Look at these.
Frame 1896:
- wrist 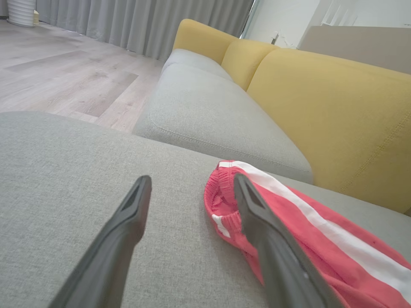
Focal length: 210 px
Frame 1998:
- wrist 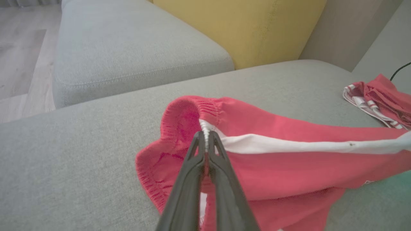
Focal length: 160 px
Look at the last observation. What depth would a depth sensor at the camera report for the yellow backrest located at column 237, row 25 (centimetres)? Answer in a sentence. The image puts the yellow backrest located at column 237, row 25 at a depth of 56.7 cm.
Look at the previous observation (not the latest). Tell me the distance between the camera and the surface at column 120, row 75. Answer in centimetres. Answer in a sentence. From the lens, the surface at column 120, row 75 is about 195.0 cm away.
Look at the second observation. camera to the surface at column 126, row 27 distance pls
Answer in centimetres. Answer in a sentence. The camera sees the surface at column 126, row 27 at a depth of 54.0 cm.
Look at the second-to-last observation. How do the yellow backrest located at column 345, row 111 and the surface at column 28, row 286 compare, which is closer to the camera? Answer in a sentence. Of the yellow backrest located at column 345, row 111 and the surface at column 28, row 286, the camera is closer to the surface at column 28, row 286.
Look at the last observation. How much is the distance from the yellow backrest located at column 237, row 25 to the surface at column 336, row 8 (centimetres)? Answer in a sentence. From the yellow backrest located at column 237, row 25 to the surface at column 336, row 8 it is 36.6 cm.
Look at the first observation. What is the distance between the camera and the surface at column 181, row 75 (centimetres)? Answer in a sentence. The surface at column 181, row 75 lies at roughly 102.2 cm from the camera.
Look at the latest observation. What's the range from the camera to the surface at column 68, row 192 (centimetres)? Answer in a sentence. From where the picture was taken, the surface at column 68, row 192 is about 15.5 cm away.
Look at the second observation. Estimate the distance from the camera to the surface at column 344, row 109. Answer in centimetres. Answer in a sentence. Measured from the camera, the surface at column 344, row 109 is 31.0 cm away.
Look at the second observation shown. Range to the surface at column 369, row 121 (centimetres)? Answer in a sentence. The camera is separated from the surface at column 369, row 121 by 29.1 cm.
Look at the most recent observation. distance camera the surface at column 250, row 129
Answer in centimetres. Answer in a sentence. Judging by eye, the surface at column 250, row 129 is 13.1 cm from the camera.
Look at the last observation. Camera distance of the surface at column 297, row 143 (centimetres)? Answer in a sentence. Along the camera's viewing axis, the surface at column 297, row 143 is 12.0 cm out.
